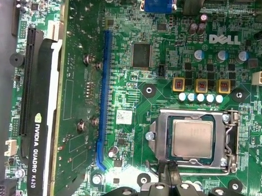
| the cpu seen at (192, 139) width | 0.03 m |
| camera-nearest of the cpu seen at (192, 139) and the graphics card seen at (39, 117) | The graphics card |
